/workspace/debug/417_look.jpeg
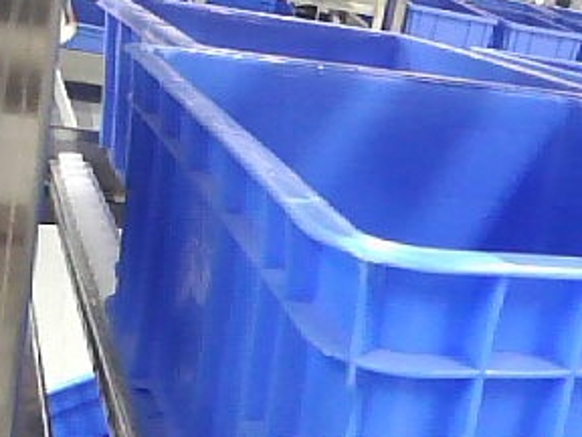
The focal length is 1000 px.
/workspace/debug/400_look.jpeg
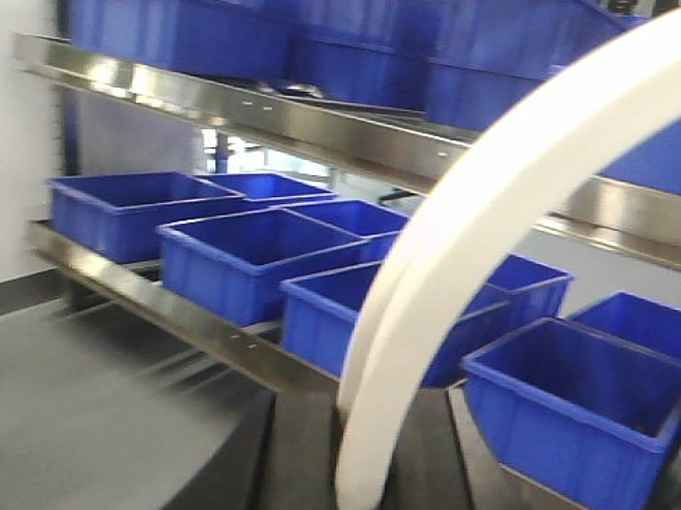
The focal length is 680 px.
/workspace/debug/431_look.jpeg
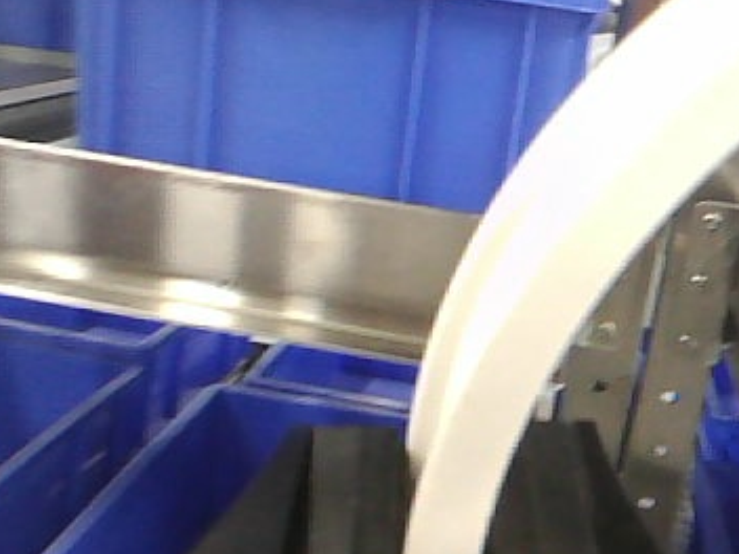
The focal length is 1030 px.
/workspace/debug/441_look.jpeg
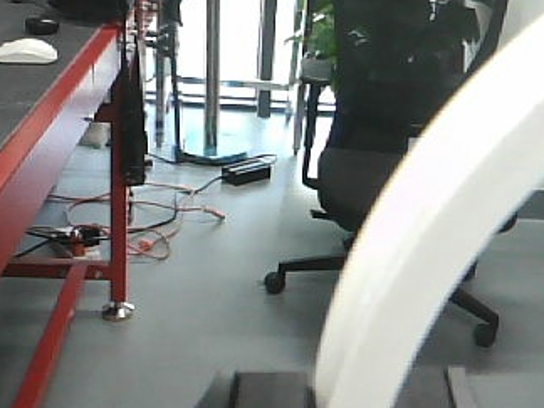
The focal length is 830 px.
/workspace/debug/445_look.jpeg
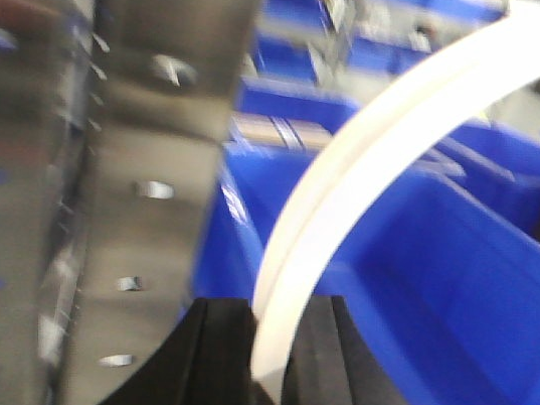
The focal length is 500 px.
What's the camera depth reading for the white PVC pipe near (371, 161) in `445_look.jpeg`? Approximately 9.2 cm.
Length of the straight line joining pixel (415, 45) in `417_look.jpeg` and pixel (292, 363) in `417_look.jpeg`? Approximately 75.0 cm.
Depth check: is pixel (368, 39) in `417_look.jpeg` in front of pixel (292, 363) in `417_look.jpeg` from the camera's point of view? No.
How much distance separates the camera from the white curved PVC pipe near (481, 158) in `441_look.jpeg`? Approximately 7.5 cm.
